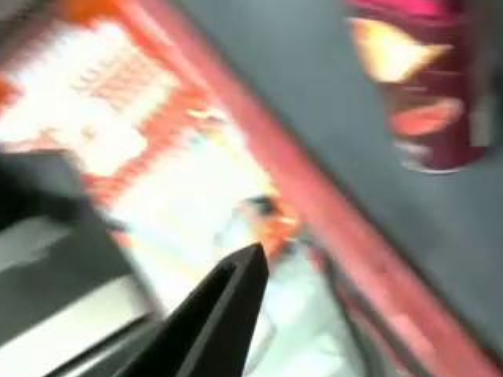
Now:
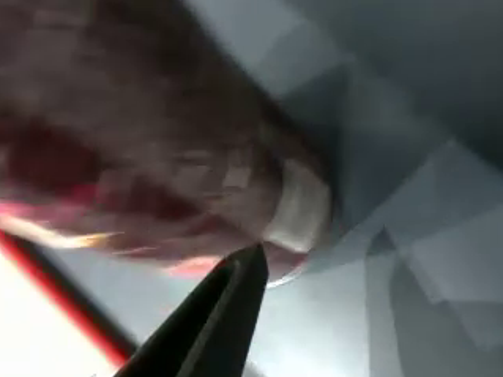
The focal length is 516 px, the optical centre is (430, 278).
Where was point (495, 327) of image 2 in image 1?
out of view
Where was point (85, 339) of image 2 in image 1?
[328, 194]
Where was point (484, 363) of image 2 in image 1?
out of view
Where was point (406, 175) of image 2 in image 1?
out of view
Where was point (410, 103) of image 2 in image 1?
out of view
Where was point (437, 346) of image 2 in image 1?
out of view
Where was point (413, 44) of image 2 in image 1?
out of view
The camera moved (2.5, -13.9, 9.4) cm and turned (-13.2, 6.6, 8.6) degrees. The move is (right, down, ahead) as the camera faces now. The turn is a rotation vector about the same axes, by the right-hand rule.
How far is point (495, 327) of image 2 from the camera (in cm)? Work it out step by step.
Match in image 1: out of view, so can't triangulate
Depth ~ 19.8 cm
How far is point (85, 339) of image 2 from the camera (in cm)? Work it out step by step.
Match in image 1: (328, 194)
Lens distortion: small
With the camera's turn undone = (328, 194) rotated by (13.2, -6.6, -8.6) degrees = (233, 83)
Parallax in y = 83 - 339 = -256 px
Pixels from centre = 83 - 278 = -195 px
Depth = (focal length * move down - pixels from centre * move ahead) / parallax = (516 * (-13.9) - (-195) * 9.4) / (-256) = (-7172.4 - (-1833)) / (-256) = -5339.4 / (-256) = 20.9 cm
